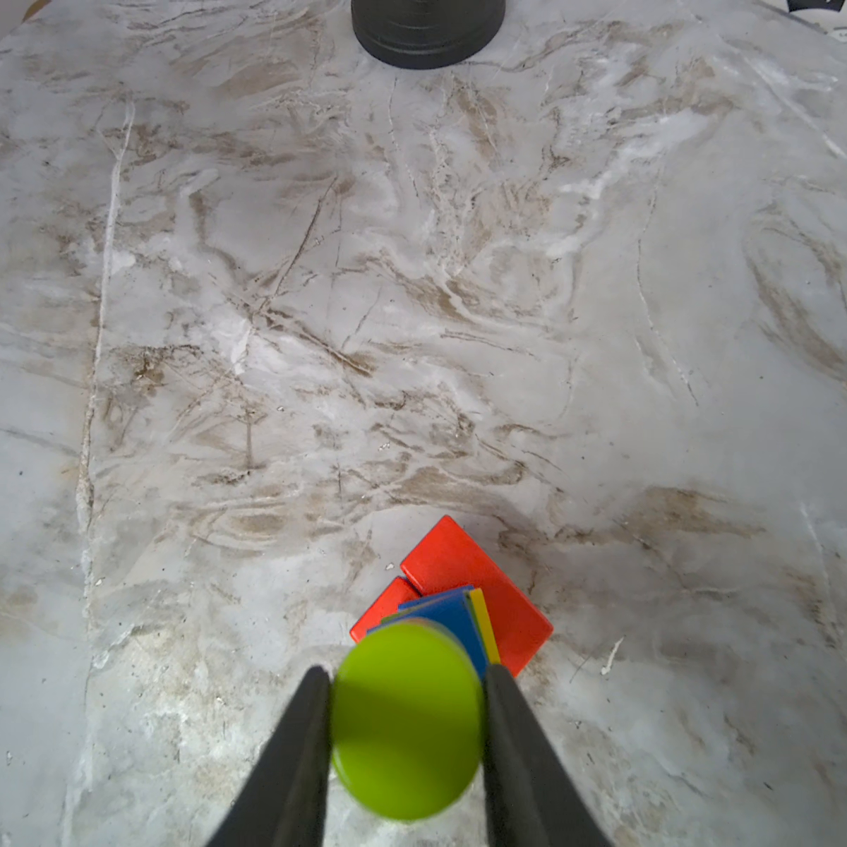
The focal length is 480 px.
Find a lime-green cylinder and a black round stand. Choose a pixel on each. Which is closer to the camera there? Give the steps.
Lime-green cylinder: pixel (405, 722), depth: about 8.5 cm
Black round stand: pixel (428, 32), depth: about 33.5 cm
Comparison: 8.5 < 33.5
Answer: lime-green cylinder
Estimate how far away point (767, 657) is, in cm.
21.5
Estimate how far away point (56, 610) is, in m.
0.250
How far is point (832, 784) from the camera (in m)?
0.199
